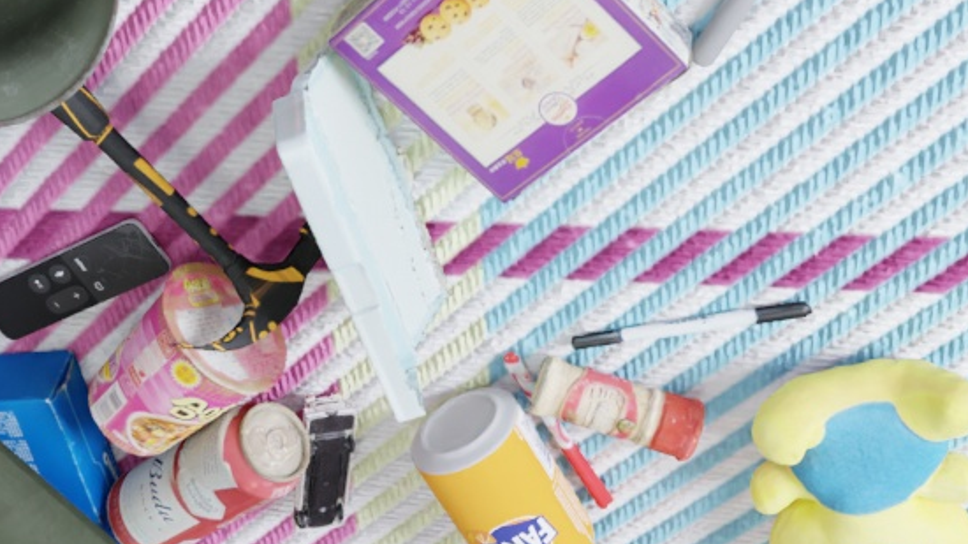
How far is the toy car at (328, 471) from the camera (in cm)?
111.7
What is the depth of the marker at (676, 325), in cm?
101.1
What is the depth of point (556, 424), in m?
1.07
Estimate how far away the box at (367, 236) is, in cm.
93.3
